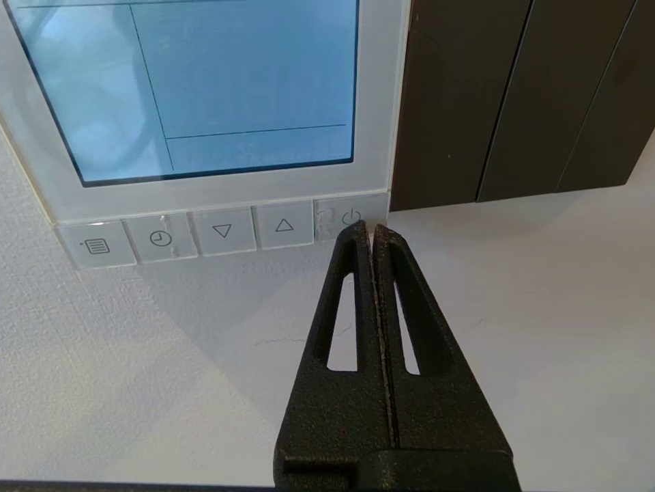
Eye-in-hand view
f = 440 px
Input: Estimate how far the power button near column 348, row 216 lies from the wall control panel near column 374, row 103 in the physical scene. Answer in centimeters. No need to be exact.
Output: 3 cm.
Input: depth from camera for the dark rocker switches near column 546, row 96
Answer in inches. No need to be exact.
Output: 5 in.
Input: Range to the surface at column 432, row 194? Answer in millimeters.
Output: 130 mm.
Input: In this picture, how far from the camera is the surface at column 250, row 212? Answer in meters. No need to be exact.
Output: 0.11 m.
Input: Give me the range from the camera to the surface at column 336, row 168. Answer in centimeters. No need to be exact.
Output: 11 cm.
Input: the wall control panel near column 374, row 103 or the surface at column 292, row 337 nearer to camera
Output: The wall control panel near column 374, row 103.
